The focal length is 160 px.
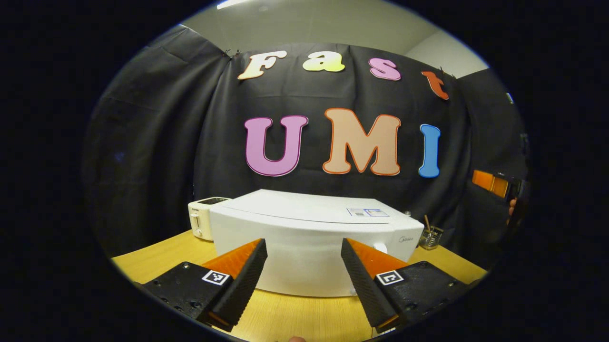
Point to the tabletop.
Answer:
(157, 254)

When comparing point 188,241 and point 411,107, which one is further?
point 411,107

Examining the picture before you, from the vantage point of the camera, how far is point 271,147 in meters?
0.661

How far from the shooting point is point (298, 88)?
2.082 feet

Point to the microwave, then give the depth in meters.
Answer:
(309, 247), 0.205 meters

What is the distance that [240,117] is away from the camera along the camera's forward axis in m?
0.690

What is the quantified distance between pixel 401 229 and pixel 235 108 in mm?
893

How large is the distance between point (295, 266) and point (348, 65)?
3.159 ft

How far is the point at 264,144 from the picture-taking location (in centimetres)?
66.7

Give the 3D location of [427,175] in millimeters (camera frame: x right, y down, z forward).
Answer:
(586, 9, 552)

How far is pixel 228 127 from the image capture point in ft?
2.293

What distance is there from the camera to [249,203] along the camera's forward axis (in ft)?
0.992

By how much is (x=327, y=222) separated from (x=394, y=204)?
1.702ft

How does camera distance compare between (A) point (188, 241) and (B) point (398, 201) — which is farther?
(B) point (398, 201)

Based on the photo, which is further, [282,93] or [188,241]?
[282,93]

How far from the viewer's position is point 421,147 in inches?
21.37

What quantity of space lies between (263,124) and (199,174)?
0.457 meters

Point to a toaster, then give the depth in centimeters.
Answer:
[202, 223], 44.7 centimeters

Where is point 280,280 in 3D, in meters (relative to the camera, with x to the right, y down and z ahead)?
(-0.042, 0.218, 0.210)

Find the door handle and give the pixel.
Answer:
(379, 247)

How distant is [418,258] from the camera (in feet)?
1.187
